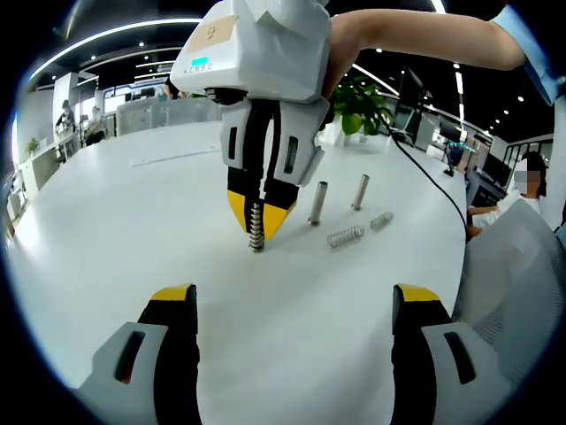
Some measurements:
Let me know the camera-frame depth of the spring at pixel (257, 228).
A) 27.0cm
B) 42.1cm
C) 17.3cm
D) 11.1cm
C)
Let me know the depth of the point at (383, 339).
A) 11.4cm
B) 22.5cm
A)
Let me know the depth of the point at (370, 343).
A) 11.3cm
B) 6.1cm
A)
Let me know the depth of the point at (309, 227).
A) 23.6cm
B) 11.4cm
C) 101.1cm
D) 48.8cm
A)
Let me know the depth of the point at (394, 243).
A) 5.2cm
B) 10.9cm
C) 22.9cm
C)
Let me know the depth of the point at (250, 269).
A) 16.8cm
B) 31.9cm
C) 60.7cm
A)
